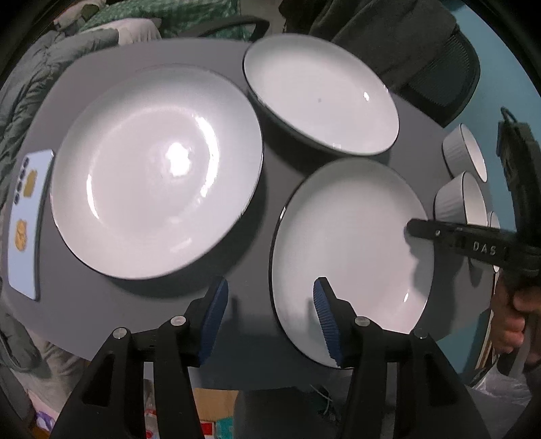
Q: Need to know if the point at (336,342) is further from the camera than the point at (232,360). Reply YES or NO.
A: NO
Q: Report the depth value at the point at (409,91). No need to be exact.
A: 317 millimetres
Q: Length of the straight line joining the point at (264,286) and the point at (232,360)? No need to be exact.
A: 64 millimetres
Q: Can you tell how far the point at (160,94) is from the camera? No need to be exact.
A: 125 millimetres
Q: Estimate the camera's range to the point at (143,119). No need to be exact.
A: 128 millimetres
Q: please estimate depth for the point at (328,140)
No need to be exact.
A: 165 millimetres
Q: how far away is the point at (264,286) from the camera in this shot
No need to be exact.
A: 146 millimetres
